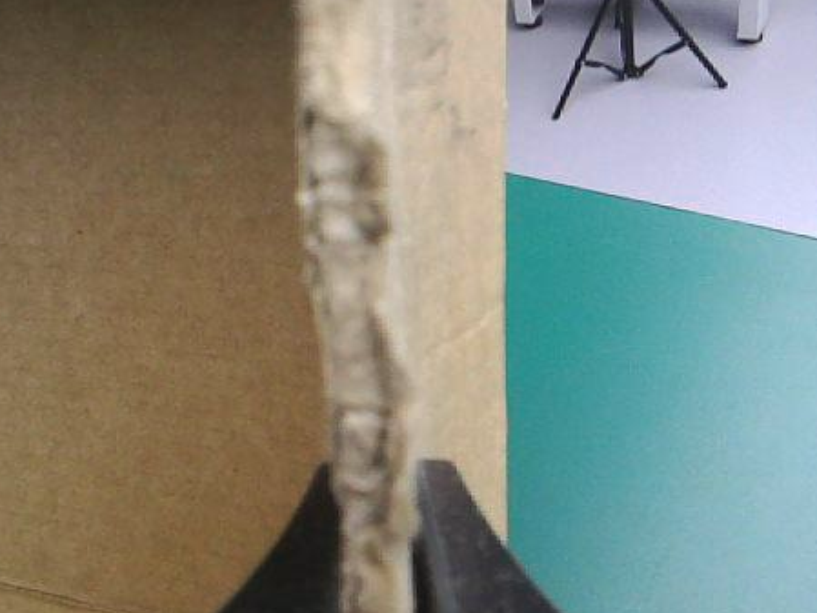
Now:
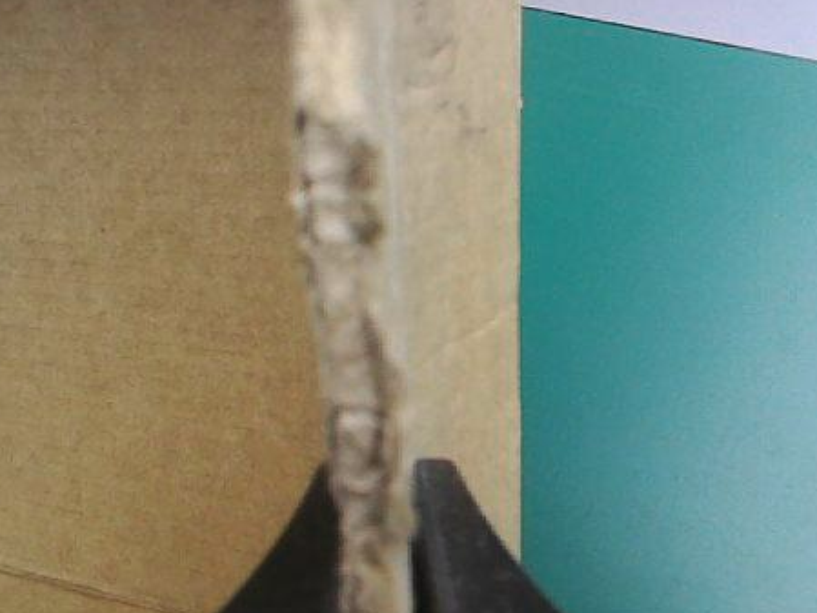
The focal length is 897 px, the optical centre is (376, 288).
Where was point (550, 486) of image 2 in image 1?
[562, 502]
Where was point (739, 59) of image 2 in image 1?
[675, 217]
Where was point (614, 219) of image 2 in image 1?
[595, 321]
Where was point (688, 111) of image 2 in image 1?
[642, 250]
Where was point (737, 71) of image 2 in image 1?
[674, 225]
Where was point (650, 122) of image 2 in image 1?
[616, 257]
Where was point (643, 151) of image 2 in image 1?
[612, 276]
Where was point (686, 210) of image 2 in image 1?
[646, 315]
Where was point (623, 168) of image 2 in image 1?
[598, 287]
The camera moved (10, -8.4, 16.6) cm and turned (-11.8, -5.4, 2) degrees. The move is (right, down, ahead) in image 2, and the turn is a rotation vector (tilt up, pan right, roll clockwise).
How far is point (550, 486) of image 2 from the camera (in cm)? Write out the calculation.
In image 1: (562, 502)
Lens distortion: small
Without the rotation = (562, 502) rotated by (11.8, 5.4, -2) degrees = (650, 308)
Parallax in y = 308 − 486 = -178 px
Pixels from centre = 308 − 288 = 20 px
Depth = (focal length × move down − pixels from centre × move ahead) ÷ parallax = (897 × (-8.4) − 20 × 16.6) ÷ (-178) = (-7534.8 − 332) ÷ (-178) = -7866.8 ÷ (-178) = 44.2 cm
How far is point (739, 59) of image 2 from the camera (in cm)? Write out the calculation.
In image 1: (675, 217)
Lens distortion: small
Without the rotation = (675, 217) rotated by (11.8, 5.4, -2) degrees = (781, 6)
Parallax in y = 6 − 59 = -53 px
Pixels from centre = 6 − 288 = -282 px
Depth = (focal length × move down − pixels from centre × move ahead) ÷ parallax = (897 × (-8.4) − (-282) × 16.6) ÷ (-53) = (-7534.8 − (-4681.2)) ÷ (-53) = -2853.6 ÷ (-53) = 53.8 cm
